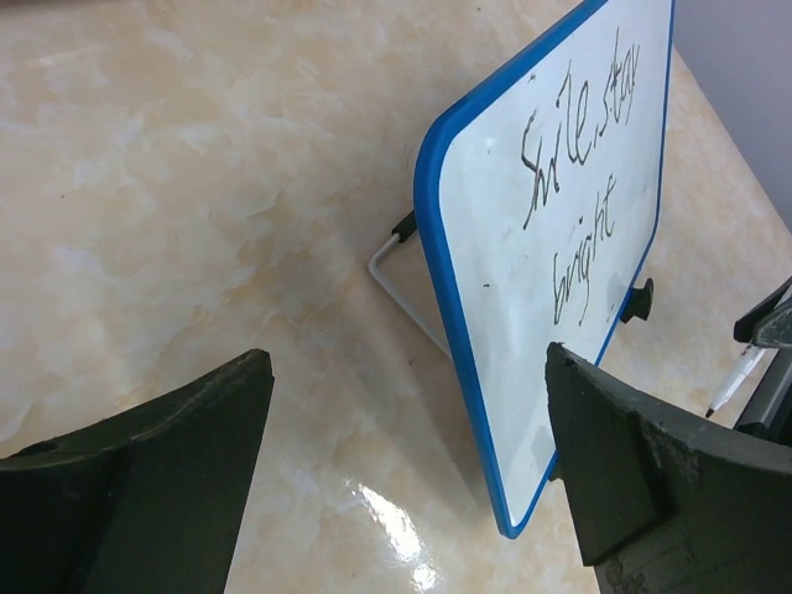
Question: how far till the fingertips are even with the marker at pixel 751,353
Measure in inches.
Answer: 3.6 inches

Question: how far till the fingertips are even with the whiteboard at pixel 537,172
Measure in inches.
Answer: 2.6 inches

